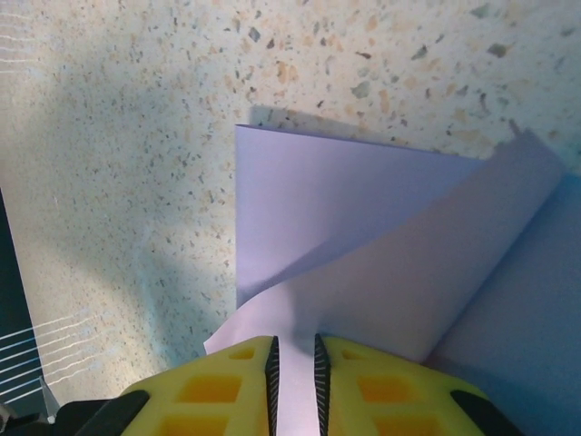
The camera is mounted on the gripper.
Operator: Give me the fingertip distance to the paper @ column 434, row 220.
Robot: 4.9 cm.
